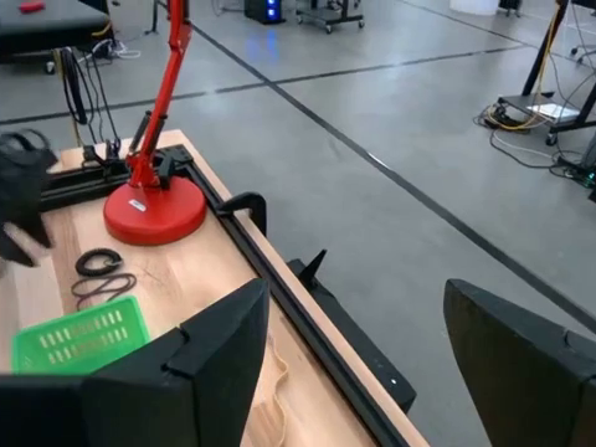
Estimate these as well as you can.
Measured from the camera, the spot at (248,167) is 240.4 cm away.
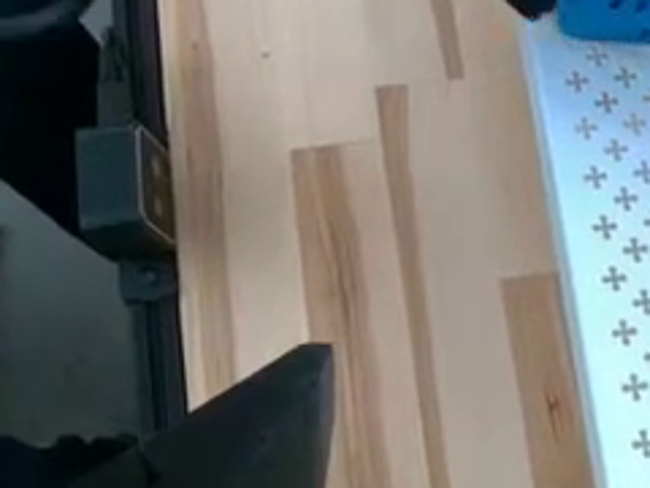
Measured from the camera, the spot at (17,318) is 128.4 cm away.
